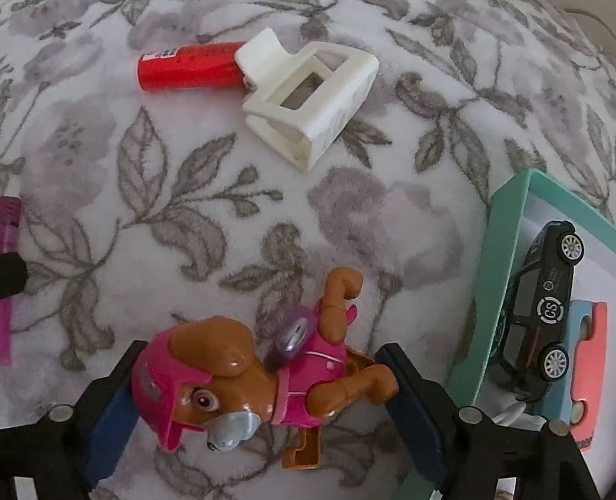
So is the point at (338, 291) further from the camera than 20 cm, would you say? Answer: Nope
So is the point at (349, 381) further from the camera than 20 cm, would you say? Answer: Nope
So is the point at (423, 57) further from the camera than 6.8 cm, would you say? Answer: Yep
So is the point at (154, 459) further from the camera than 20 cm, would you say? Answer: Nope
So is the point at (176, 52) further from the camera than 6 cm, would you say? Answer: Yep
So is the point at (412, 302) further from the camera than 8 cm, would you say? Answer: Yep
